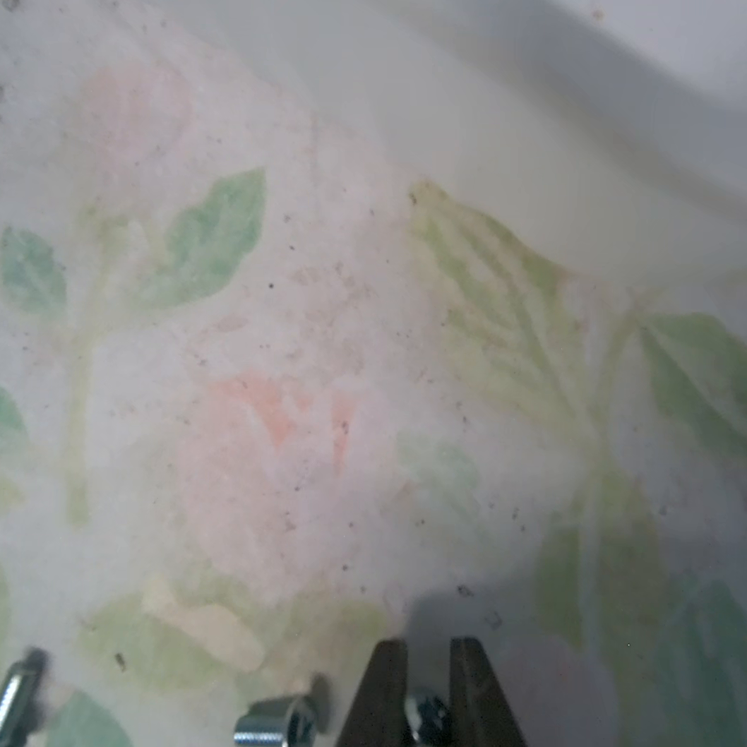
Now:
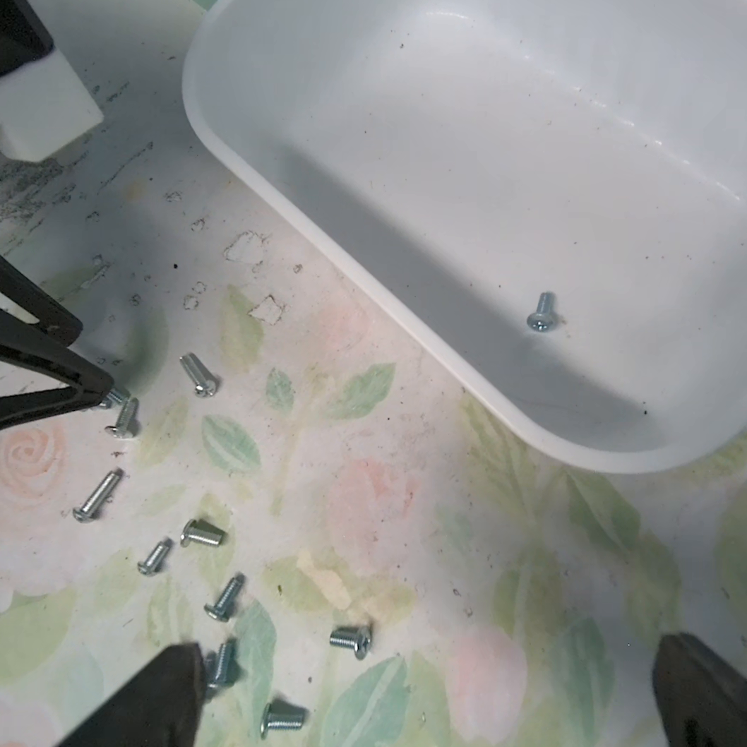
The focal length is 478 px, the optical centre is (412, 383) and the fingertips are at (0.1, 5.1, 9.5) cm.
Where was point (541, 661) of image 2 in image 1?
[641, 675]
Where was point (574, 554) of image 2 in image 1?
[674, 473]
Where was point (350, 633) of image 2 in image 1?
[272, 717]
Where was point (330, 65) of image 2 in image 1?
out of view
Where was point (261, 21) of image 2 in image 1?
out of view
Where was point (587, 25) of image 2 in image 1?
out of view
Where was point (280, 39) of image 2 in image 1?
out of view
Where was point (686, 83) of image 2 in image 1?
out of view
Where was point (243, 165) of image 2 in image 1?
out of view
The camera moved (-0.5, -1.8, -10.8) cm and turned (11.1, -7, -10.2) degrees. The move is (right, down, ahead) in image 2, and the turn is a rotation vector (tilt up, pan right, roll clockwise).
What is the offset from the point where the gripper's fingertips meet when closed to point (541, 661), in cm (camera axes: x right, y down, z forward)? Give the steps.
Match in image 1: (641, 675)
Lens distortion: small
With the camera's turn undone = (641, 675) rotated by (-11.1, 7, 10.2) degrees = (686, 904)
Disparity in y = 904 - 661 = 243 px
Pixels from centre = 904 - 383 = 521 px
Depth = (focal length × move down - pixels from centre × move ahead) / disparity = (478 × (-1.8) - 521 × (-10.8)) / 243 = (-860.4 - (-5626.8)) / 243 = 4766.4 / 243 = 19.6 cm
Right of the camera ≈ 5.3 cm
Down from the camera ≈ 10.6 cm
From the fingertips = (right, down, depth) - fingertips = (5.3, 10.6, 19.6) - (0.1, 5.1, 9.5) = (5.2, 5.5, 10.1) cm
Between the fingers? no
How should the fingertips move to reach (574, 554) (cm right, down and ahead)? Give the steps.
Match in image 1: (674, 473)
Lens distortion: small
With the camera's turn undone = (674, 473) rotated by (-11.1, 7, 10.2) degrees = (746, 645)
Disparity in x = 746 - 574 = 172 px
Pixels from centre = 746 - 412 = 334 px
Depth = (focal length × move right - pixels from centre × move ahead) / disparity = (478 × (-0.5) - 334 × (-10.8)) / 172 = (-239 - (-3607.2)) / 172 = 3368.2 / 172 = 19.6 cm
Right of the camera ≈ 6.6 cm
Down from the camera ≈ 6.5 cm
From the fingertips = (right, down, depth) - fingertips = (6.6, 6.5, 19.6) - (0.1, 5.1, 9.5) = (6.5, 1.4, 10.1) cm
Between the fingers? no
